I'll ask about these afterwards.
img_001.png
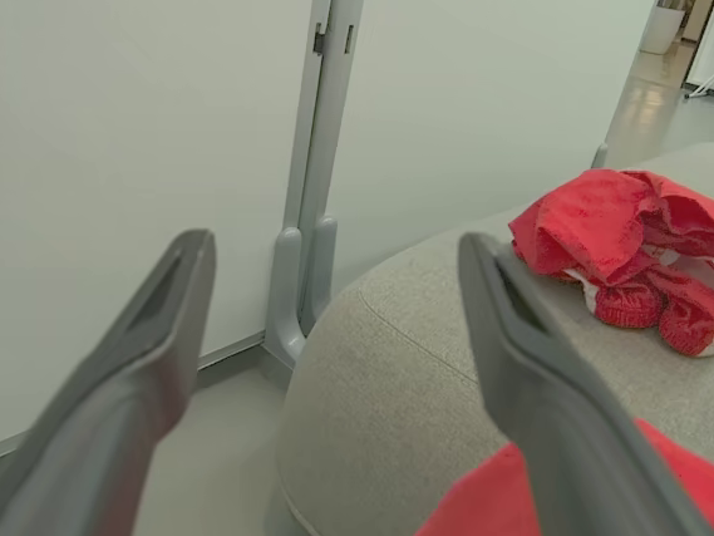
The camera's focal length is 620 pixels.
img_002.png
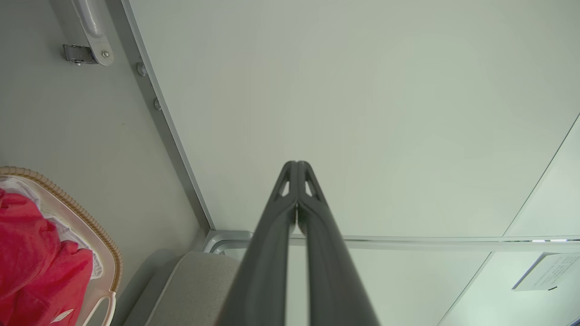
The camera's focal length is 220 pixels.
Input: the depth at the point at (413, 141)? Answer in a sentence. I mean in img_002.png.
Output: The camera is 60.5 centimeters from the point at (413, 141).
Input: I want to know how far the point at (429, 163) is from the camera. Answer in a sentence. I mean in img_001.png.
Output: I'd estimate 98.0 centimeters.
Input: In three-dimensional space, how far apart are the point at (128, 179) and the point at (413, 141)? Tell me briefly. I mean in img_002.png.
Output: 78.3 centimeters
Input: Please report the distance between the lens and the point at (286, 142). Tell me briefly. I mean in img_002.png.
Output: Approximately 65.8 centimeters.
